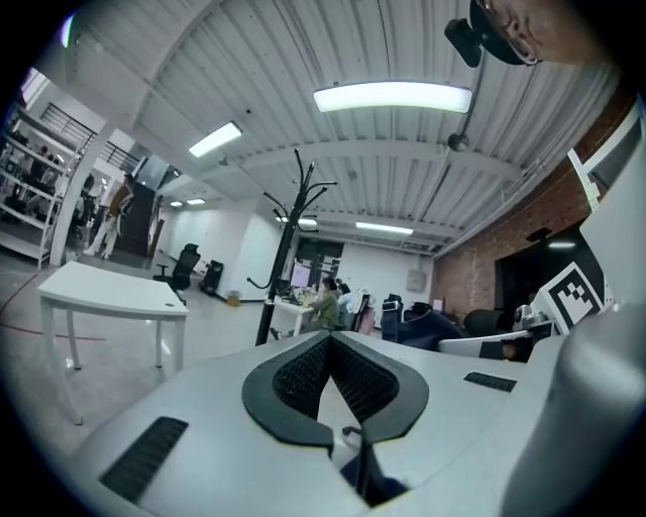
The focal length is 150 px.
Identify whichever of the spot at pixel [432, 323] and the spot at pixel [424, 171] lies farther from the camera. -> The spot at pixel [424, 171] is farther.
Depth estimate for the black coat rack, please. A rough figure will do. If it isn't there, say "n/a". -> Its depth is about 0.7 meters.
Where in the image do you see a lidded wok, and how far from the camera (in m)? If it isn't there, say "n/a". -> n/a
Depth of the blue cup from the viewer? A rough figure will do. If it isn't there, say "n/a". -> n/a
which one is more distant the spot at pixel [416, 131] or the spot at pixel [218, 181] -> The more distant is the spot at pixel [218, 181].
